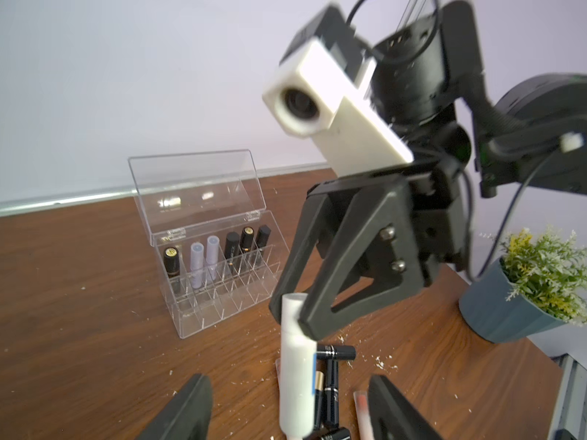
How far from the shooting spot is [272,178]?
66.3 cm

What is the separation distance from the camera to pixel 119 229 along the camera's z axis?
42.0 cm

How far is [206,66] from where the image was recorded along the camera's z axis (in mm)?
466

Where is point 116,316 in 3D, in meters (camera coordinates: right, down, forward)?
(-0.241, 0.124, 0.320)

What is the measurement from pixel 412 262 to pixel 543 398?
559 millimetres

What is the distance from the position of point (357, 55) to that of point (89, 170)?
520 millimetres

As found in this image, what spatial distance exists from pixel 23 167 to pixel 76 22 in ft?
0.749

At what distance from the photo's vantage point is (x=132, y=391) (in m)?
0.268

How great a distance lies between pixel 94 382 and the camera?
0.263 meters

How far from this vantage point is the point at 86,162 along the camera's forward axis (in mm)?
441

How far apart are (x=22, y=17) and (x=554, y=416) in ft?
3.133

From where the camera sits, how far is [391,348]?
1.352 ft

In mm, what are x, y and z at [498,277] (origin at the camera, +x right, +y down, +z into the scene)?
(364, 97, 445)

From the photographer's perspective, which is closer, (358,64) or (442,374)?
(358,64)

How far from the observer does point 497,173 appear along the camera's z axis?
17.3 cm

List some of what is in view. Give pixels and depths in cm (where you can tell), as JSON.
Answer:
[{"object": "white lipstick", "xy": [295, 381], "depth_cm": 11.8}, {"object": "clear plastic organizer box", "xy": [208, 316]}]

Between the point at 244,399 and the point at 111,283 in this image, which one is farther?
the point at 111,283

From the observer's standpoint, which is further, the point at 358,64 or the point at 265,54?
the point at 265,54
